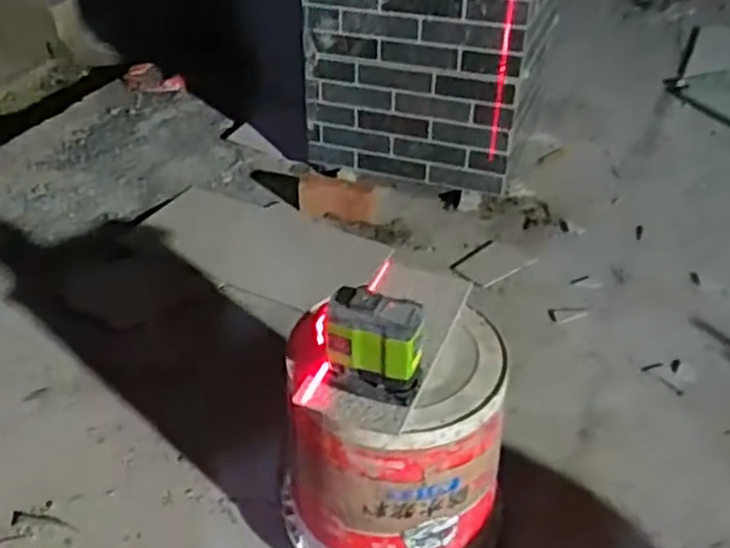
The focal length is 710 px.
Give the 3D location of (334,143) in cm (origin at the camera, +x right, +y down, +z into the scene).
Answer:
(-8.5, -36.2, 197.7)

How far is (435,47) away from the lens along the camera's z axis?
174.9 centimetres

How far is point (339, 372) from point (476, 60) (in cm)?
116.2

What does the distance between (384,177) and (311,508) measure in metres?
1.176

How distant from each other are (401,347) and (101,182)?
1424mm

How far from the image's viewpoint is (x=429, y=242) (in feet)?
5.675

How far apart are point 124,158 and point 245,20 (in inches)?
23.45

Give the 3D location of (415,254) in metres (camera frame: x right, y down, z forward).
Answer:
(0.124, -0.048, 1.757)

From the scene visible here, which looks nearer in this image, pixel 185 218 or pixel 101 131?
pixel 185 218

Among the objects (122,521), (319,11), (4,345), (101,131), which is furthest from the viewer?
(101,131)

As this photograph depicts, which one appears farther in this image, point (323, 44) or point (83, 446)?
point (323, 44)

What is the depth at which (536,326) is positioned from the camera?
1.487 m

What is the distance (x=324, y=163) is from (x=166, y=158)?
0.468 meters

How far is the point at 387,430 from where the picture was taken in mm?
797

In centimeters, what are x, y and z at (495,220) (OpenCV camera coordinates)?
(32.0, -13.2, 176.3)

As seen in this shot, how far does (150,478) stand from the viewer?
115.5 cm

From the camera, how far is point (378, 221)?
1.794 metres

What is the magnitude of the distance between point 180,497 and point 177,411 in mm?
166

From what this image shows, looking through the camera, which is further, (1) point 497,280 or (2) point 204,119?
(2) point 204,119

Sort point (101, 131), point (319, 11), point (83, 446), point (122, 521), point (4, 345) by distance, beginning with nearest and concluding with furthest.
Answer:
point (122, 521), point (83, 446), point (4, 345), point (319, 11), point (101, 131)

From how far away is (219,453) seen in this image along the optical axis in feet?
3.906

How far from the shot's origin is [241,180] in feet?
6.592

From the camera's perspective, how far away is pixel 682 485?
128.7cm
